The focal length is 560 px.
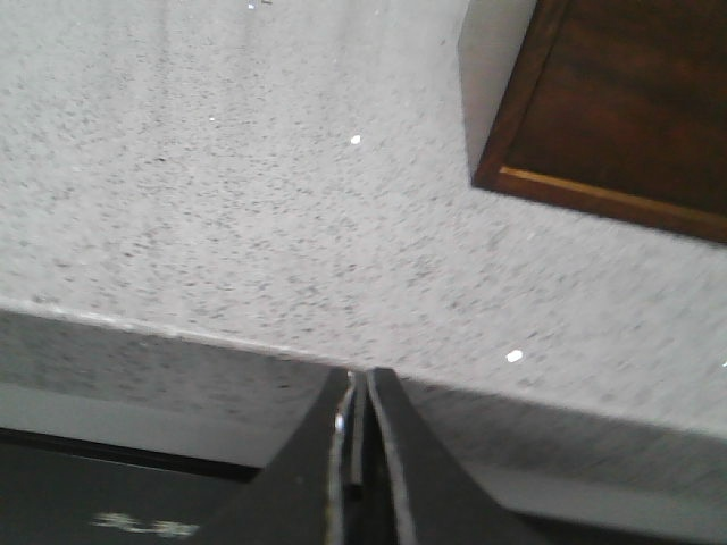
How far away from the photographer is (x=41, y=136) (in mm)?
254

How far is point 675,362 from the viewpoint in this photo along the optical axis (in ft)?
0.69

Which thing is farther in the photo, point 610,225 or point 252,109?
point 252,109

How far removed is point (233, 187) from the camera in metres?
0.25

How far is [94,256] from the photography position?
0.652ft

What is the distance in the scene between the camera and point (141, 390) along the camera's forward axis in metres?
0.19

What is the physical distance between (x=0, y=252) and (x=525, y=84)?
22.2 cm

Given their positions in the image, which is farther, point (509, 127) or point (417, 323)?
point (509, 127)

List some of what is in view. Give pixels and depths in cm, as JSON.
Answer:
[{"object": "wooden box", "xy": [636, 101], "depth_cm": 25.6}]

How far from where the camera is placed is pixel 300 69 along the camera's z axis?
384mm

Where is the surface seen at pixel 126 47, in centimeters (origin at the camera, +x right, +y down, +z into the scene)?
(-15.0, -12.9, 35.8)

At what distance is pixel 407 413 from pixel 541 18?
20.8 centimetres

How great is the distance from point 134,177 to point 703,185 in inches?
10.44

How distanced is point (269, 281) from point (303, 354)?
0.119 feet

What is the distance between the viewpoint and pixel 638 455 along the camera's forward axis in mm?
194

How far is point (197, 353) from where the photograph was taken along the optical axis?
7.07 inches

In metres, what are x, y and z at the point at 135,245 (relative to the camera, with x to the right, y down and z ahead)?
(-0.084, -0.002, 0.207)

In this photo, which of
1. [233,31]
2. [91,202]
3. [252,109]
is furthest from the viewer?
[233,31]
